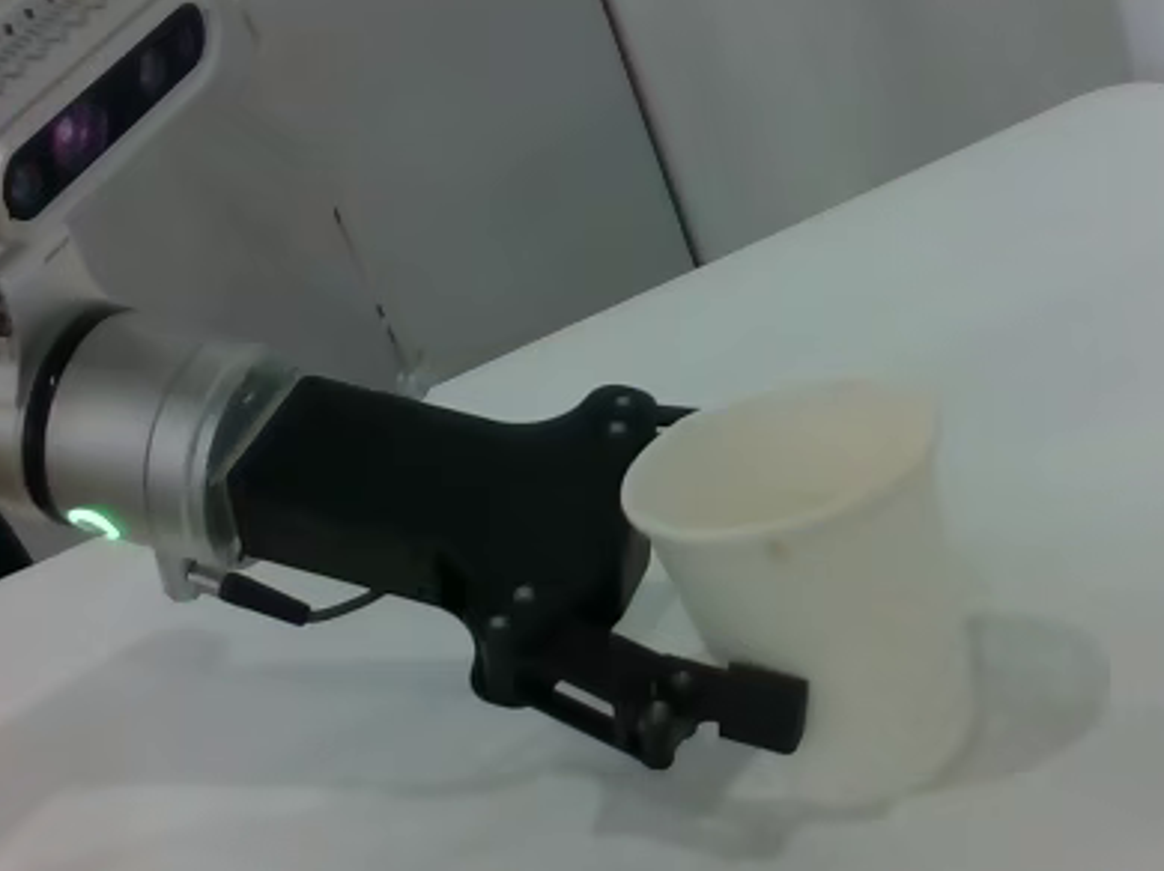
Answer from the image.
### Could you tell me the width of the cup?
6.2 centimeters.

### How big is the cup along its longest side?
9.8 centimeters.

